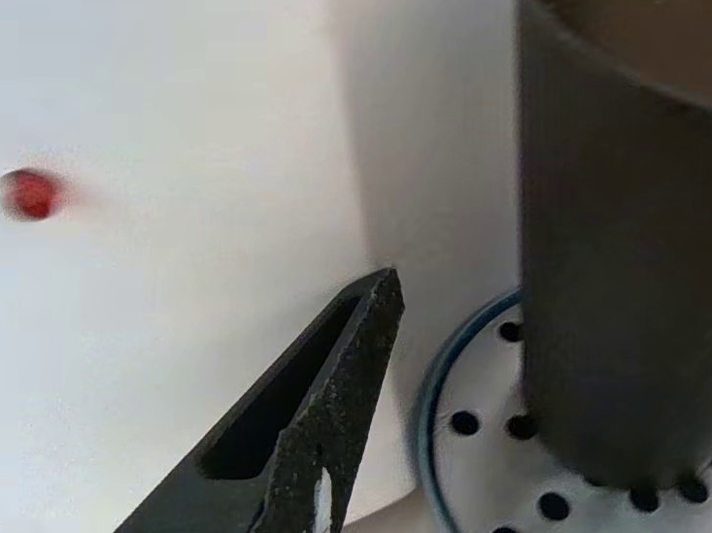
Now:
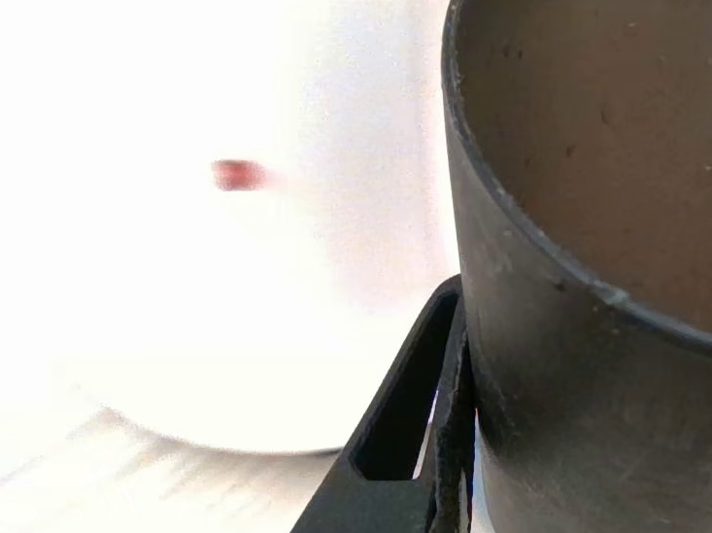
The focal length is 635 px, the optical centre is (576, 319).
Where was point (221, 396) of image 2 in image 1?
[95, 499]
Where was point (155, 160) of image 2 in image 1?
out of view
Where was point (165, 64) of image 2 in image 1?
out of view
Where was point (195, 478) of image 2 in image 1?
out of view
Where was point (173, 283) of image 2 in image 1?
out of view
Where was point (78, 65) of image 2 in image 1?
out of view
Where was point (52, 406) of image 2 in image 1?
out of view
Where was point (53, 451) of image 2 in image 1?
out of view
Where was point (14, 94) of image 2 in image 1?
out of view
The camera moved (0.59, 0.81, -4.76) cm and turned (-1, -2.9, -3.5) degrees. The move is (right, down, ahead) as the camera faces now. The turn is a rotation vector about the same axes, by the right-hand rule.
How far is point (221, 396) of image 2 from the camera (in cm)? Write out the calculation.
Match in image 1: (95, 499)
Lens distortion: small
With the camera's turn undone = (95, 499) rotated by (1, 2.9, 3.5) degrees = (136, 453)
Disparity in x = 136 - 221 = -85 px
Pixels from centre = 136 - 576 = -440 px
Depth = (focal length * move right - pixels from centre * move ahead) / disparity = (635 * 0.59 - (-440) * (-4.76)) / (-85) = (374.65 - 2094.4) / (-85) = -1719.75 / (-85) = 20.2 cm
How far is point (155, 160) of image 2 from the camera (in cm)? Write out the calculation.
Match in image 1: out of view, so can't triangulate
Depth by eye ≈ 13.2 cm
